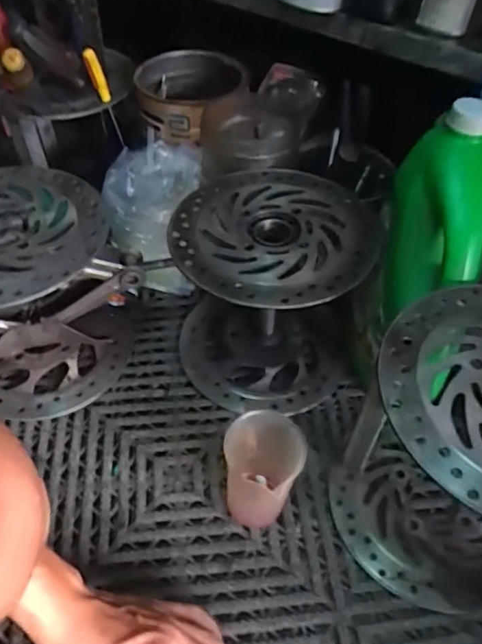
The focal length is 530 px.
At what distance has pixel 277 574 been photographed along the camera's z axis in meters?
0.52

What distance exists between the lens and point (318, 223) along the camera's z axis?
1.880 ft

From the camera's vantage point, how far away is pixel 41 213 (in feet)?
1.87

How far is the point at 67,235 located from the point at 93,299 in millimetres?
108

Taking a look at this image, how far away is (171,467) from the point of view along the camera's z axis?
58.9 cm

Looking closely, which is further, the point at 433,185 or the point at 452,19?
the point at 452,19

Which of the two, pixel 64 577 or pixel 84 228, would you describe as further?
pixel 84 228

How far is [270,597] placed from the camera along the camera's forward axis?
50.9 cm

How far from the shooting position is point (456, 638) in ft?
1.60

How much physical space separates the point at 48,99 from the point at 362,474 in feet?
2.07

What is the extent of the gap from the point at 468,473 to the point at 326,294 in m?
0.20

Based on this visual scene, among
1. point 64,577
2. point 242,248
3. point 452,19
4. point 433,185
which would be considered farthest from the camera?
point 452,19

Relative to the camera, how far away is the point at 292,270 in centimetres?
51.8

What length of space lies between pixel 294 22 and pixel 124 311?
467 mm

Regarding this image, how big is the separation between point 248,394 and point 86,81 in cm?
47.6

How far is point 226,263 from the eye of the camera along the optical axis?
53.3 centimetres

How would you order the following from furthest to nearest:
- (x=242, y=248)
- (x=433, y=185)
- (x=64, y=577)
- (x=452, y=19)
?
(x=452, y=19), (x=242, y=248), (x=433, y=185), (x=64, y=577)

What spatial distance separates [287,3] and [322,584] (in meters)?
0.72

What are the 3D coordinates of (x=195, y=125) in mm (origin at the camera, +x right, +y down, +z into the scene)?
(-60, -257, 703)

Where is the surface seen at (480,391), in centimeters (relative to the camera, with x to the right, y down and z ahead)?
(17.9, 5.2, 39.7)

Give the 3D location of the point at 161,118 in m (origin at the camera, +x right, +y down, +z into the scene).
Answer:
(-0.105, -0.270, 0.710)

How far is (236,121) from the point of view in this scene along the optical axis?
73.2cm

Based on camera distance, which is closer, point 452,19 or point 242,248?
point 242,248
